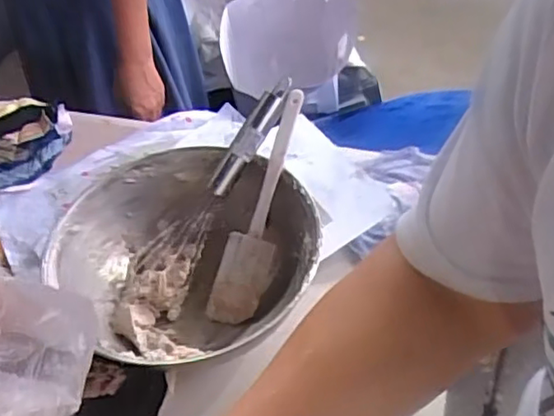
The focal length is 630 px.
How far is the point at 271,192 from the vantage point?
0.607m

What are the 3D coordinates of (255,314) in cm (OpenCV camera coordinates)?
(-2.0, 9.9, 58.9)

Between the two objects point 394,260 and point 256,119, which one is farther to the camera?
point 256,119

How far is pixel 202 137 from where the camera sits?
2.542 ft

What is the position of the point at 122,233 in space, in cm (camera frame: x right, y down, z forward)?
(-15.3, 2.5, 62.3)

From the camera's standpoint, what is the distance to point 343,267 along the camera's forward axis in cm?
62.8

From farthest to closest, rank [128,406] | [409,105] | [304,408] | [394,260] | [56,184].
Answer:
[409,105] > [56,184] > [128,406] > [394,260] > [304,408]

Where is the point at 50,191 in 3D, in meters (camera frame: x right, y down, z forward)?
(-0.261, -0.019, 0.724)

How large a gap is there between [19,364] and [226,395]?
0.962 ft

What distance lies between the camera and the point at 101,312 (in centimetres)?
58.5

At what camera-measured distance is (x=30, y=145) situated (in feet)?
2.503

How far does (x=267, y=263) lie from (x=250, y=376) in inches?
4.12

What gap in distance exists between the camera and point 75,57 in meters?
1.040

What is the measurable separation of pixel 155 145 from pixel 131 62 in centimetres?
19.8

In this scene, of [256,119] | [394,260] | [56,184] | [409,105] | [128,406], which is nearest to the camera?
[394,260]

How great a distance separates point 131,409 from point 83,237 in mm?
165

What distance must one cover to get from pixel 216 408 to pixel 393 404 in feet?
0.800

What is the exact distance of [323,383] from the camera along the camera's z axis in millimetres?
329

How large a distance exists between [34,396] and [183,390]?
272mm

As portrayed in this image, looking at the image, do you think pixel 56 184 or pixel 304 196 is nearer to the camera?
pixel 304 196

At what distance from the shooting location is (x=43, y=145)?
75.6cm

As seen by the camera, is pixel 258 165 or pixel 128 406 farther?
pixel 258 165

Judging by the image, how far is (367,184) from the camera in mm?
675
